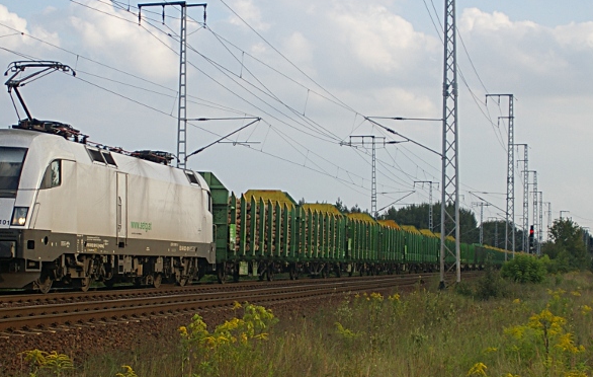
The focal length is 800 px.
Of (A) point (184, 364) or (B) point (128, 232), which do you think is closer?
(A) point (184, 364)

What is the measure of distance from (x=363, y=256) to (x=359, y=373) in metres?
37.9

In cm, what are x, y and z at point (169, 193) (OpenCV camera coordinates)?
(-395, 14, 2481)

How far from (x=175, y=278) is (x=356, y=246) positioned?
66.1 ft

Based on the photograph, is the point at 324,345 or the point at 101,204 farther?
the point at 101,204

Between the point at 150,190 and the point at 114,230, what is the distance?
2.61 m

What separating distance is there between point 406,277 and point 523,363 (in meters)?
34.2

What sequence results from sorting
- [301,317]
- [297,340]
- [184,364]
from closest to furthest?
1. [184,364]
2. [297,340]
3. [301,317]

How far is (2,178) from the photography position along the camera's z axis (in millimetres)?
16928

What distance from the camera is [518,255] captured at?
112 ft

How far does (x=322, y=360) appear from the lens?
31.9 feet

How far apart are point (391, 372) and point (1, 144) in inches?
453

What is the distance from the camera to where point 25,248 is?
16556mm

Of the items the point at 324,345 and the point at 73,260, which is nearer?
the point at 324,345

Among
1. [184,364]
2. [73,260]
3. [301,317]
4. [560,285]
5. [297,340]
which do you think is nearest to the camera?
[184,364]

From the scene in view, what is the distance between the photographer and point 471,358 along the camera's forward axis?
1030 centimetres

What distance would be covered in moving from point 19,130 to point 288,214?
1967 cm

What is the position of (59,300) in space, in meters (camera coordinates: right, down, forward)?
(-5.10, 2.40, 17.16)

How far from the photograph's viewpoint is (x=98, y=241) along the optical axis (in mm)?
20114

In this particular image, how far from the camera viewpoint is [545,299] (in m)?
22.2

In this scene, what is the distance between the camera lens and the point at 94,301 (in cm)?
1702

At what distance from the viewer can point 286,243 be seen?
35982 millimetres

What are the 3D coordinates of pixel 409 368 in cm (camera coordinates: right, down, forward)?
(131, 208, 934)
